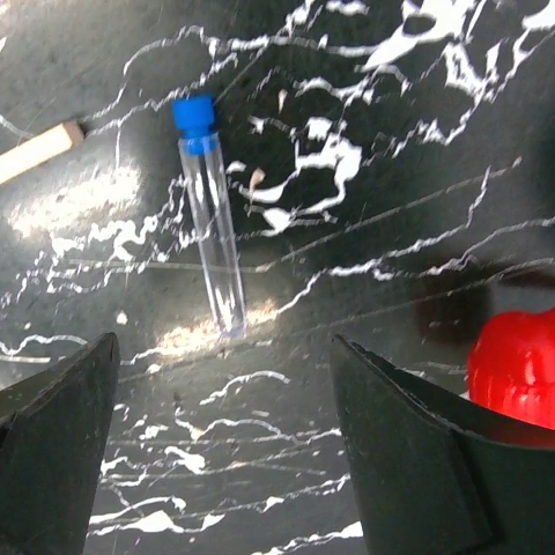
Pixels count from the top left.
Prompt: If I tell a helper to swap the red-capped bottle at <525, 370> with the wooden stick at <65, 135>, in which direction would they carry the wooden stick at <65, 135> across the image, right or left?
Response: right

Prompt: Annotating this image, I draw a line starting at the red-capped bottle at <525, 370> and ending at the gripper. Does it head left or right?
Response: left

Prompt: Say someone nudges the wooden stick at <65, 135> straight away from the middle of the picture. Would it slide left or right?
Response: left

